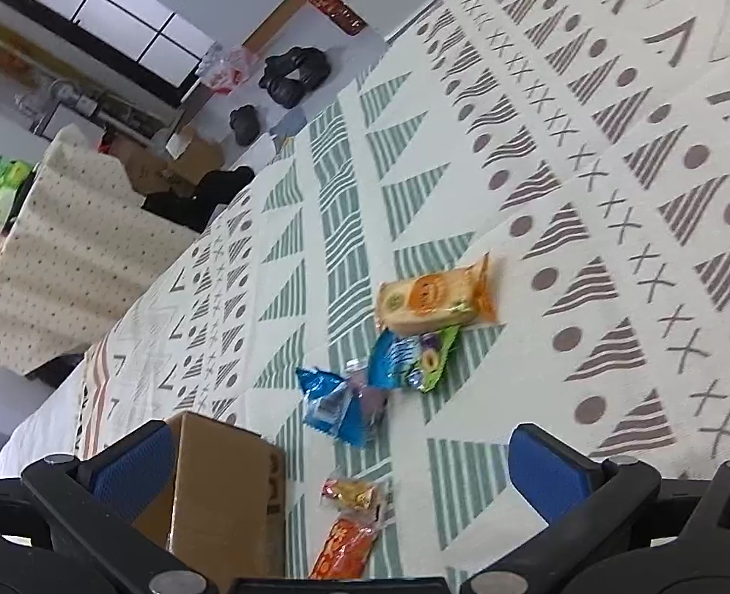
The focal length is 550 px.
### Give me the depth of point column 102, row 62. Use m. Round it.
Approximately 2.88 metres.

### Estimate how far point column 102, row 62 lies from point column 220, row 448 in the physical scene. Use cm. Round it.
Somewhere around 332 centimetres.

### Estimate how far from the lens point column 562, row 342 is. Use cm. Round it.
That's 29 centimetres.

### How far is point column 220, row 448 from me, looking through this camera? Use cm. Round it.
About 36 centimetres.

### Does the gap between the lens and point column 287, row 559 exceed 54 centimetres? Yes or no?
No.

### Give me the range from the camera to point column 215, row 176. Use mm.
I'd estimate 1751 millimetres.

